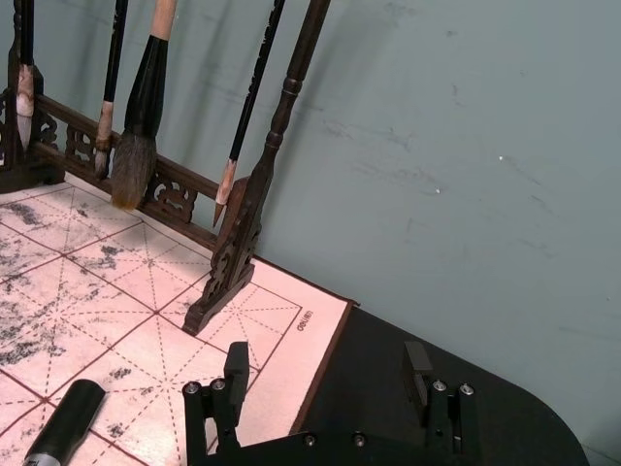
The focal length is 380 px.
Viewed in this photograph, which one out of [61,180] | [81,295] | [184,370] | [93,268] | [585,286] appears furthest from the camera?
[61,180]

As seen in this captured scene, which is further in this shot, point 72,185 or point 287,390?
point 72,185

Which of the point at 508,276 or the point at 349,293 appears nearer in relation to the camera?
the point at 508,276

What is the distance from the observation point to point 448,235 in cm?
38.6

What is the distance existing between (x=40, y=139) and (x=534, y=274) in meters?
0.501

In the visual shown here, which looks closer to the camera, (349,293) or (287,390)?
(287,390)

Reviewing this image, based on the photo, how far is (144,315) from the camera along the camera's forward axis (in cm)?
30.9

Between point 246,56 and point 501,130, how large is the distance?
0.253m

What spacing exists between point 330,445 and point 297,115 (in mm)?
337

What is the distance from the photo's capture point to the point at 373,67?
1.164 feet

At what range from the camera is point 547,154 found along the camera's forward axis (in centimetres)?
33.7

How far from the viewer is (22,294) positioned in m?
0.285

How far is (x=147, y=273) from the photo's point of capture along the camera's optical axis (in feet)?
1.161

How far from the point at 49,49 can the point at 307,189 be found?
1.140ft

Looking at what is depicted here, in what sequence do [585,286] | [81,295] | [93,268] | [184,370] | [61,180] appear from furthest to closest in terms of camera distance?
[61,180] > [585,286] > [93,268] > [81,295] > [184,370]

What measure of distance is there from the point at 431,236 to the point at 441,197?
0.042 meters

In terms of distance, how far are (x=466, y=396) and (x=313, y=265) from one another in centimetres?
31.1

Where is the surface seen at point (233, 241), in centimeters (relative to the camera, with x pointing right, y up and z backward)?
(-6.0, -0.7, -30.8)

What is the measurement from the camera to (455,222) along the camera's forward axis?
380 mm

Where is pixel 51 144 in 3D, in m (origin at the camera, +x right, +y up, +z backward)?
(-0.271, 0.094, -0.401)

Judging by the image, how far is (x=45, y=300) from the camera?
0.942ft

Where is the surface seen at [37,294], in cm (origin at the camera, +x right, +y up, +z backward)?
(-20.7, -4.7, -28.9)

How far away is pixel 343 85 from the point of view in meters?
0.368
